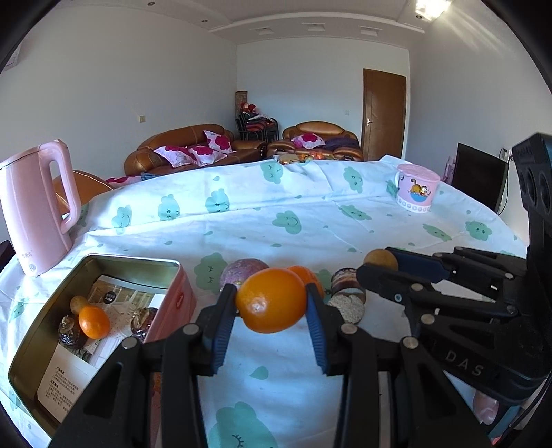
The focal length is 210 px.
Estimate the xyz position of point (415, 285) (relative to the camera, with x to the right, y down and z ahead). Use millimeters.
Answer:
(82, 28, 95)

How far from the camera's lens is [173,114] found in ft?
8.064

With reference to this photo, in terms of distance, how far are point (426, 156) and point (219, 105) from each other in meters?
3.775

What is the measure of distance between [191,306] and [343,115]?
434.2cm

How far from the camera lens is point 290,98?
3578 millimetres

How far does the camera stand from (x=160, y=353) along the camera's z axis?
0.213 feet

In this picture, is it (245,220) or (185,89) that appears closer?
(245,220)

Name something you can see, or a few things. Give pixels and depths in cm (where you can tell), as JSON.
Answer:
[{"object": "open pink tin", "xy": [103, 310]}, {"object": "pink electric kettle", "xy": [38, 206]}, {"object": "table", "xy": [310, 221], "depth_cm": 33.7}, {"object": "pink lidded cartoon cup", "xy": [416, 191], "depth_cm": 35.0}]

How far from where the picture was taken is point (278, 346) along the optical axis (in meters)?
0.157

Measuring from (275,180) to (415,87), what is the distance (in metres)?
4.293

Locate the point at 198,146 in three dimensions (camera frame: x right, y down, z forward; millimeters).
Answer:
(-995, -1245, 2627)

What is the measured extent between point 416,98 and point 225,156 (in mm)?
3587

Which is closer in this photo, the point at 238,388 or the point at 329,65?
the point at 238,388

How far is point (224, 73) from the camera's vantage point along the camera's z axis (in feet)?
10.450

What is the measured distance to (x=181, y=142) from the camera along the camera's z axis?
94.31 inches

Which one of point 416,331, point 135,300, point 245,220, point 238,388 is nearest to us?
point 416,331

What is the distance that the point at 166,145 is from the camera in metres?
2.190

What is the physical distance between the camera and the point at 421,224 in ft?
1.081
